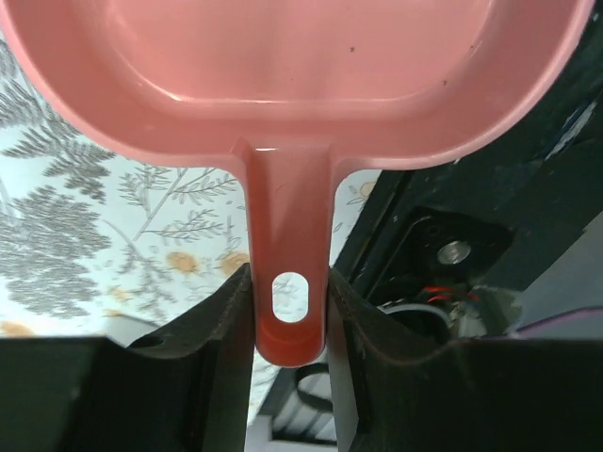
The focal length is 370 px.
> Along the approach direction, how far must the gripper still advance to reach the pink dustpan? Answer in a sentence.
For the fingertips to be even with the pink dustpan, the arm must advance 0.038 m.
